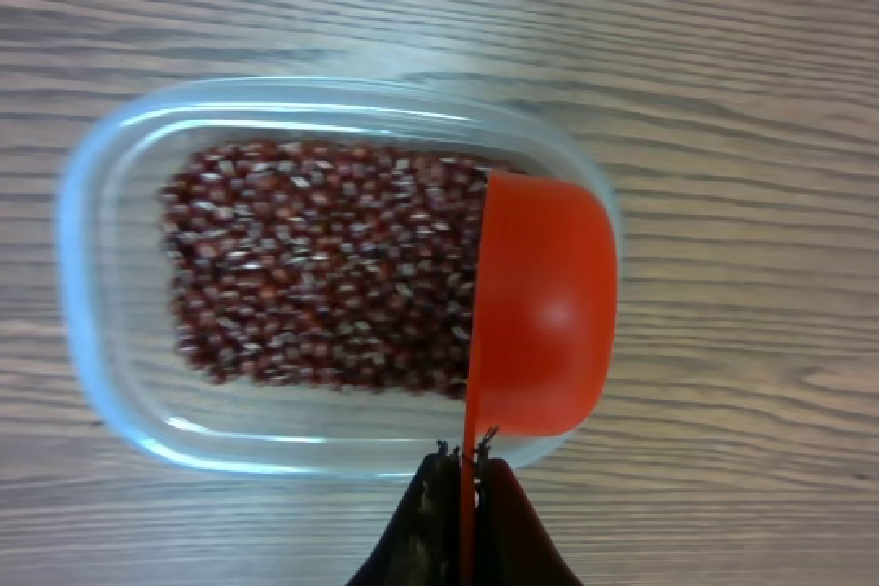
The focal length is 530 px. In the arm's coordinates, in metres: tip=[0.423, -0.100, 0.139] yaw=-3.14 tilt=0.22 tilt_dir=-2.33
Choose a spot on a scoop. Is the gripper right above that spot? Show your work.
Scoop: at (546, 269)
Going straight down, the gripper lands at: (436, 305)
Error right in the image ≈ 0.015 m
Error up in the image ≈ 0.036 m
Image right, in the arm's axes = (cos(yaw), sin(yaw)) = (cos(-3.14), sin(-3.14)) = (-1.000, -0.002)
Image up, in the arm's axes = (-sin(yaw), cos(yaw)) = (0.002, -1.000)
Move = error right × image right + error up × image up = 0.015 × (-1.000, -0.002) + 0.036 × (0.002, -1.000) = (-0.015, -0.036) m
Goal = tip + move = (0.423, -0.100) + (-0.015, -0.036) = (0.408, -0.136) m
Distance to move = √((-0.015)² + (-0.036)²) = 0.039 m
Lined up (within 0.02 m)? 0.039 ≥ 0.02, so no
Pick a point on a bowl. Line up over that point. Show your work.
Bowl: at (235, 425)
Going straight down, the gripper lands at: (436, 305)
Error right in the image ≈ -0.090 m
Error up in the image ≈ -0.064 m
Image right, in the arm's axes = (cos(yaw), sin(yaw)) = (cos(-3.14), sin(-3.14)) = (-1.000, -0.002)
Image up, in the arm's axes = (-sin(yaw), cos(yaw)) = (0.002, -1.000)
Move = error right × image right + error up × image up = -0.090 × (-1.000, -0.002) + (-0.064) × (0.002, -1.000) = (0.090, 0.064) m
Goal = tip + move = (0.423, -0.100) + (0.090, 0.064) = (0.513, -0.036) m
Distance to move = √(0.090² + 0.064²) = 0.110 m
Already lined up (within 0.02 m)? 0.110 ≥ 0.02, so no
